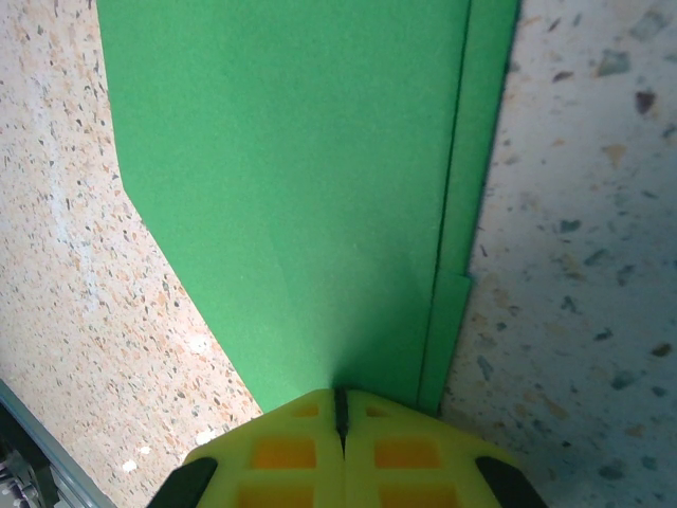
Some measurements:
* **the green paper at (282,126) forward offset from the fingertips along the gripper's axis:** 1.1 centimeters
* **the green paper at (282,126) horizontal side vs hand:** Left
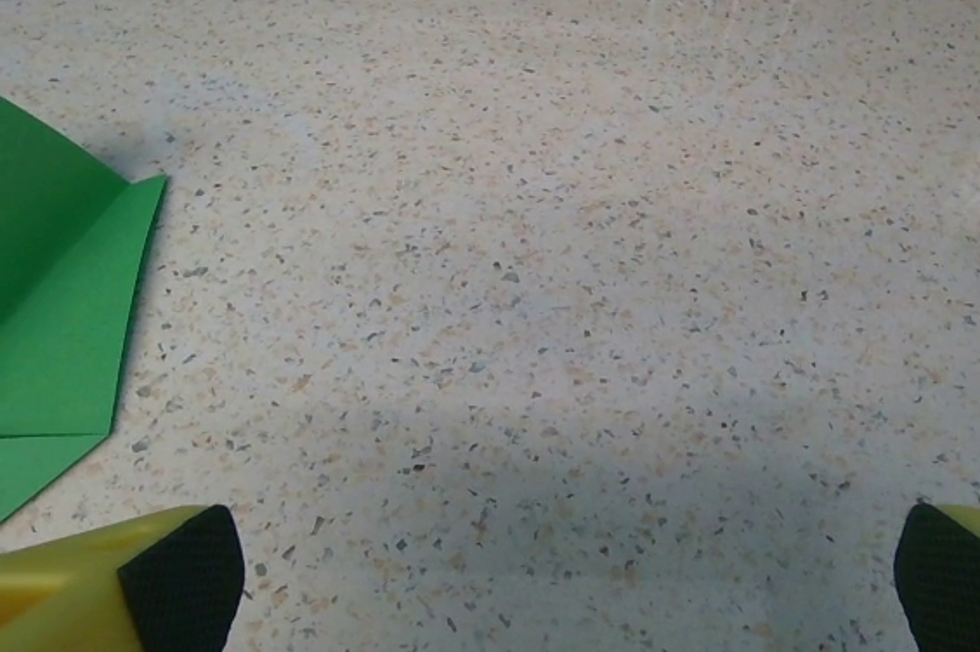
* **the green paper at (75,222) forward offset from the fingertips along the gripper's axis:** 13.8 centimeters
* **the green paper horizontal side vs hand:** Left
